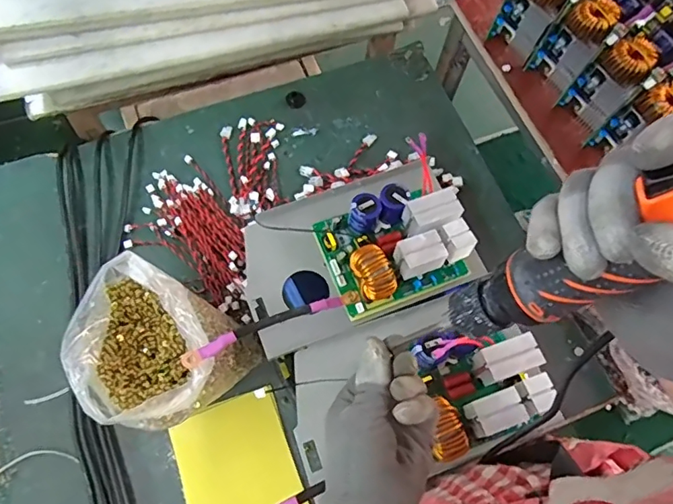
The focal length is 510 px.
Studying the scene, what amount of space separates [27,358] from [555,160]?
2.401 feet

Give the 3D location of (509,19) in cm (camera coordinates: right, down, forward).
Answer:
(24.8, -33.2, 73.2)

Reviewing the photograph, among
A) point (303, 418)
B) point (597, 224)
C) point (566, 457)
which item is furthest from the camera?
point (303, 418)

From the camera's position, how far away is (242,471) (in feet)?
1.946

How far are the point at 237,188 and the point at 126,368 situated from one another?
29.1 centimetres

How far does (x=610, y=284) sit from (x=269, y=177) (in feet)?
1.852

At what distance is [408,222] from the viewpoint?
1.865 feet

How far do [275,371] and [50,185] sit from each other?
0.416m

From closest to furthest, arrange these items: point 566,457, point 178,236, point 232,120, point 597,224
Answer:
point 597,224 → point 566,457 → point 178,236 → point 232,120

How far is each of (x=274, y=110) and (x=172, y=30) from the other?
0.584ft

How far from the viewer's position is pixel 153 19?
71.3 cm

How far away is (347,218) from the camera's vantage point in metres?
0.608

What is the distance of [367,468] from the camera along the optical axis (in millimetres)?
333

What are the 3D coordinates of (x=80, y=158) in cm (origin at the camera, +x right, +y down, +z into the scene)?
(-36.8, -13.4, 73.6)

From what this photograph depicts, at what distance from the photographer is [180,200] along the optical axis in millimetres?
707

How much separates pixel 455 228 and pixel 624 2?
41.5cm

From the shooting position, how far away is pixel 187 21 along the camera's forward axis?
725 mm

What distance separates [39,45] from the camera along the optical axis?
702 mm

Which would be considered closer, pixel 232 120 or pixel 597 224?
pixel 597 224

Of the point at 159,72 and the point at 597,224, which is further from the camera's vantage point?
the point at 159,72

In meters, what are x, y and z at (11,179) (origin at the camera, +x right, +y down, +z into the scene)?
(-0.459, -0.103, 0.723)

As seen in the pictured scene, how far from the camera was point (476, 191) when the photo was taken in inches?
29.09
